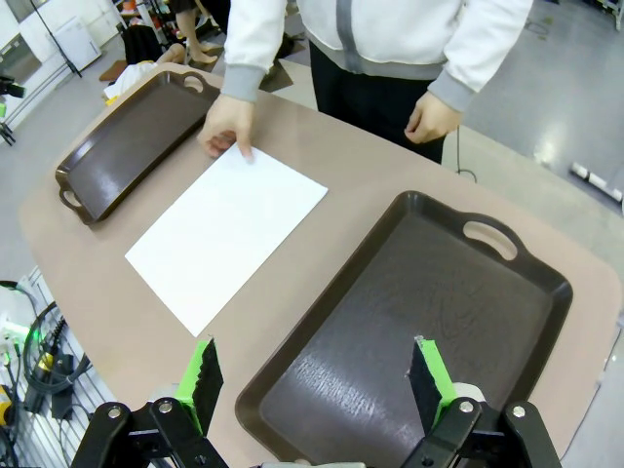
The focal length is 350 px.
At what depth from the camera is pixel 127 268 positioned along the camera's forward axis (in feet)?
1.750

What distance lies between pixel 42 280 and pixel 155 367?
0.567m

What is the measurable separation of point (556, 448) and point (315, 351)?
0.351 metres

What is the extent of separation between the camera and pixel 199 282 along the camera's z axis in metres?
0.500

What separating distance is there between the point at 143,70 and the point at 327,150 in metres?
2.124

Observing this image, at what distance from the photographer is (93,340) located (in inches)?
18.94

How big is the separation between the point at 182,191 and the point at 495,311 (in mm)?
534

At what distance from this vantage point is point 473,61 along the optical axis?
43.3 centimetres

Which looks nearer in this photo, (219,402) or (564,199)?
(219,402)

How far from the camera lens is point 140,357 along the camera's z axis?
1.504 ft

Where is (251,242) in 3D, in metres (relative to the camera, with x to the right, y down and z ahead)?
(-0.096, -0.003, 0.518)

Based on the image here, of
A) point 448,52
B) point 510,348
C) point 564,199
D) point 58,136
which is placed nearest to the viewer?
point 510,348

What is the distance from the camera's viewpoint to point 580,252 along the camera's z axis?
0.427 metres

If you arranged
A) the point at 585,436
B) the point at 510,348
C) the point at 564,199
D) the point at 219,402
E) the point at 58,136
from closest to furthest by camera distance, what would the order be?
the point at 510,348
the point at 219,402
the point at 585,436
the point at 564,199
the point at 58,136

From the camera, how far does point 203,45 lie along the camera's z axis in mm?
2425

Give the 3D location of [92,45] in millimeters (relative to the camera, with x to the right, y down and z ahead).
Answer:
(-2406, -2145, 2798)

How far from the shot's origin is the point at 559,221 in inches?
54.17

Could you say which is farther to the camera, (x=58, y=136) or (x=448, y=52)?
(x=58, y=136)

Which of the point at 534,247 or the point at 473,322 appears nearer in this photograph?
the point at 473,322

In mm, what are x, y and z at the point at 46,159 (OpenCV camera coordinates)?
(-2279, -720, 2293)

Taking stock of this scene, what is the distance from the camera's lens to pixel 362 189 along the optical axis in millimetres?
533

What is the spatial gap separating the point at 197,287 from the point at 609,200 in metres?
1.961
